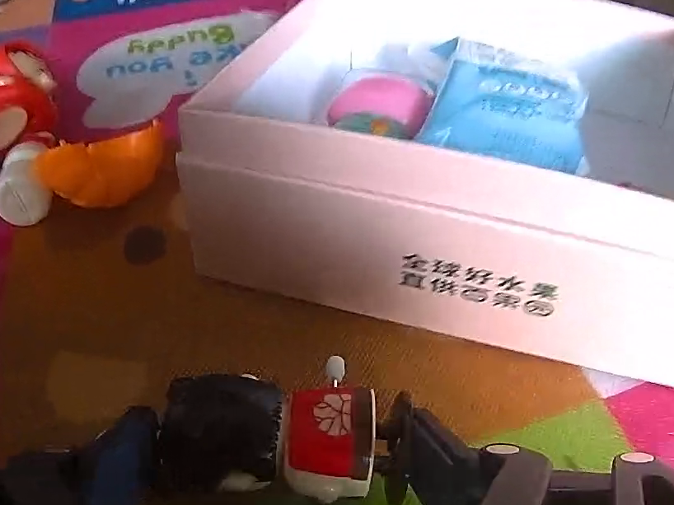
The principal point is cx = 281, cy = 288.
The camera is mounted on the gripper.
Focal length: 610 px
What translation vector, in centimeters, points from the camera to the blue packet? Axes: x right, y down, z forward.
9.4, -7.1, 23.7

